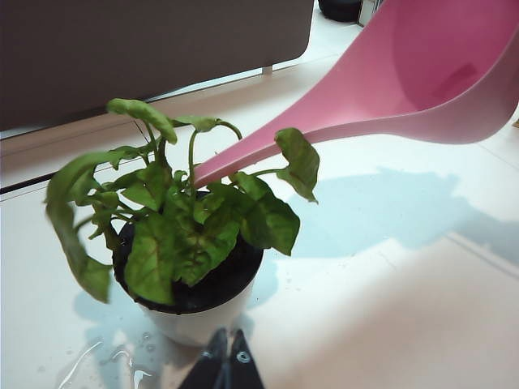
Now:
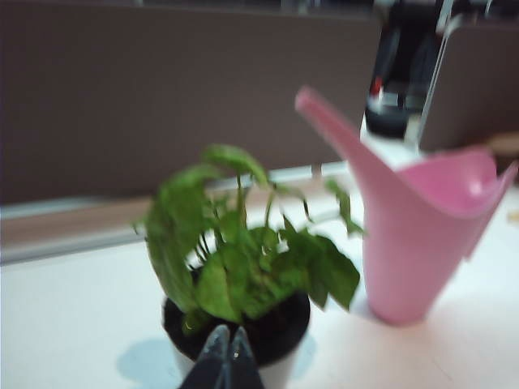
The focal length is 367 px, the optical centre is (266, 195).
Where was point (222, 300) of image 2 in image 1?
[153, 278]
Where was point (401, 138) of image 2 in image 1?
[356, 22]
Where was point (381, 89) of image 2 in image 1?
out of view
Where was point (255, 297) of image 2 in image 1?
[190, 259]
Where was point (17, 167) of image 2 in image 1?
out of view
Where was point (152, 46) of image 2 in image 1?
out of view
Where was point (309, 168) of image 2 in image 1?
[256, 67]
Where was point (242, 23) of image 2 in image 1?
out of view
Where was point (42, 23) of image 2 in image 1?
out of view
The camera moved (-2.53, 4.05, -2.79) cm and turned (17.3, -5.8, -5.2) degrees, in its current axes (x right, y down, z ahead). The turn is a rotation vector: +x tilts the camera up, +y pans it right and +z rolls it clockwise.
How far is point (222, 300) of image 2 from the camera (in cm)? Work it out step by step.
In image 1: (153, 278)
Lens distortion: small
Corrected for the turn = (153, 278) rotated by (-17.3, 5.8, 5.2) degrees = (169, 392)
Disparity in y = 392 - 300 = 92 px
Pixels from centre = 392 - 195 = 197 px
Depth = (focal length · move down - pixels from centre · move ahead) / disparity = (367 · 4.05 - 197 · (-2.79)) / 92 = (1486.35 - (-549.63)) / 92 = 2035.98 / 92 = 22.1 cm
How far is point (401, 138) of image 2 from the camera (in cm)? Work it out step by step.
In image 1: (356, 22)
Lens distortion: small
Corrected for the turn = (356, 22) rotated by (-17.3, 5.8, 5.2) degrees = (397, 150)
Disparity in y = 150 - 138 = 12 px
Pixels from centre = 150 - 195 = -45 px
Depth = (focal length · move down - pixels from centre · move ahead) / disparity = (367 · 4.05 - (-45) · (-2.79)) / 12 = (1486.35 - 125.55) / 12 = 1360.8 / 12 = 113.4 cm
